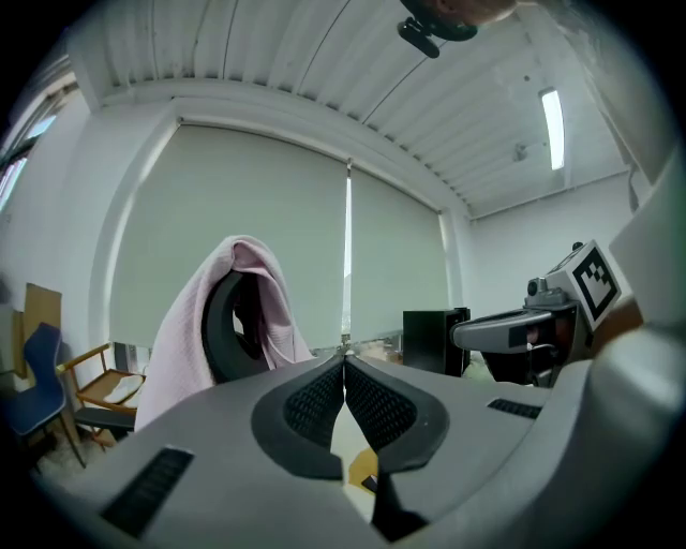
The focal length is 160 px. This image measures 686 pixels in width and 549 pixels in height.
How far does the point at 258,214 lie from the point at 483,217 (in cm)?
381.3

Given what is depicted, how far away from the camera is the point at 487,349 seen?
115mm

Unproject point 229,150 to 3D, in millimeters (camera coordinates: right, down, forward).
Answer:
(-919, -1013, 968)

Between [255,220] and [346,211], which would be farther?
[346,211]

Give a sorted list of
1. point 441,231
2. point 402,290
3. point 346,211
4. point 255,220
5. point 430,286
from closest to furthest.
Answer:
point 255,220, point 346,211, point 402,290, point 430,286, point 441,231

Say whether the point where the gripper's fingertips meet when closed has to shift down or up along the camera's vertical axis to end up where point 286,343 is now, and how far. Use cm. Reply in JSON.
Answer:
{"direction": "down", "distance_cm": 5.1}

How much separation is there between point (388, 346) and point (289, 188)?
176.2 cm

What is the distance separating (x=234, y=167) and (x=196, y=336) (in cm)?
143.0

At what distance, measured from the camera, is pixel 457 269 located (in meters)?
2.152

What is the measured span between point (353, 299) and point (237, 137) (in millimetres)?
1760

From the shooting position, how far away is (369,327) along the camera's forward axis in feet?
4.673

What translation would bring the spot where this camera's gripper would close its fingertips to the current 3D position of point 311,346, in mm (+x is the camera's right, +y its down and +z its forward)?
(-244, 493, 1041)

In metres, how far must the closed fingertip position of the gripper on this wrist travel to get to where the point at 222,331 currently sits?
0.135

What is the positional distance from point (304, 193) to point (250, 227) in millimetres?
543

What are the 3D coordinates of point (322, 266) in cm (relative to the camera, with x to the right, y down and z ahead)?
(-16.3, -6.4, 127.4)

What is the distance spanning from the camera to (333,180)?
143.7cm

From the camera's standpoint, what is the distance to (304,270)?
47.29 inches

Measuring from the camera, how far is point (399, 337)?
5.252ft

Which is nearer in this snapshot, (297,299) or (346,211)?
(297,299)

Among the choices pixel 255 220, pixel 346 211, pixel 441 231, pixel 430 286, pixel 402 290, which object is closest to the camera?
pixel 255 220

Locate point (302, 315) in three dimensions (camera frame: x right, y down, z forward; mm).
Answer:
(-293, 304, 1154)

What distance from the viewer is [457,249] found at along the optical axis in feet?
7.108

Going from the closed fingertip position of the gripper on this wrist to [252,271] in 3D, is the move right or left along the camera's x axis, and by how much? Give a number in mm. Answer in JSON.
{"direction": "left", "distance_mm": 116}

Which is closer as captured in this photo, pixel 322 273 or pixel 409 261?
pixel 322 273

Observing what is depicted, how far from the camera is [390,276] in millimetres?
1626

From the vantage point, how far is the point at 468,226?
2631mm

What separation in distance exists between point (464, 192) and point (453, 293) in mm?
1747
